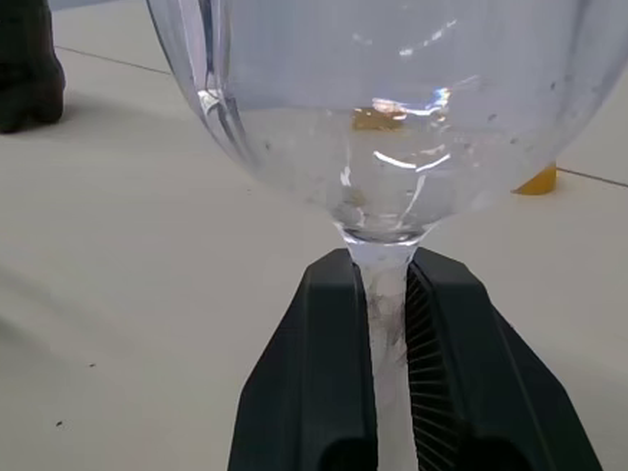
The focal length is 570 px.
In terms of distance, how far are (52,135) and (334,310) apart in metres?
0.325

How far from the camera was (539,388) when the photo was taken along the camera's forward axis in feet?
0.216

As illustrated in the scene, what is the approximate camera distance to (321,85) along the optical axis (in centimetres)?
9.6

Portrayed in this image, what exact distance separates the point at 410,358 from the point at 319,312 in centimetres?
1.8

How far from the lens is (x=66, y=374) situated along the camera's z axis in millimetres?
180

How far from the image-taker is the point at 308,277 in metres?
0.085

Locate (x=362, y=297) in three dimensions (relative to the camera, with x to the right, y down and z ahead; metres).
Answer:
(0.007, 0.009, 0.079)

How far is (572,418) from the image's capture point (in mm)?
64

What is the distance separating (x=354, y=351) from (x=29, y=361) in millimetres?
153

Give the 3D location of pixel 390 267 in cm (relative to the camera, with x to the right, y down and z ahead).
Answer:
(1.2, 0.5, 9.0)

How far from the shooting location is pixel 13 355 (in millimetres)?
187

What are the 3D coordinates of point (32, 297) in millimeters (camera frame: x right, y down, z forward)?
(-103, 23, 211)

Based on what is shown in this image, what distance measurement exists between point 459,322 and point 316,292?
20mm

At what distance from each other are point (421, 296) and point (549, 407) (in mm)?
22

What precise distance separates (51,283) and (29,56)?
18.3cm

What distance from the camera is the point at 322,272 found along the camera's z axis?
0.087 metres

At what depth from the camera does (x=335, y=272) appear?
0.087 m

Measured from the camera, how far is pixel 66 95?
1.324ft
